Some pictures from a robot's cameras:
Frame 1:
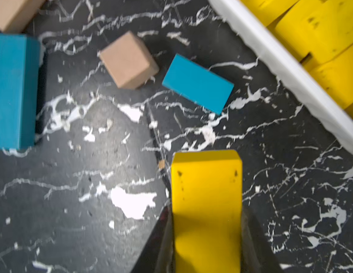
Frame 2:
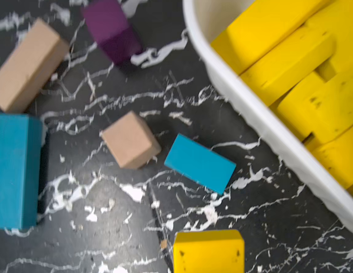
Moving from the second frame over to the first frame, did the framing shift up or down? Down
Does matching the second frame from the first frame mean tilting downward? No
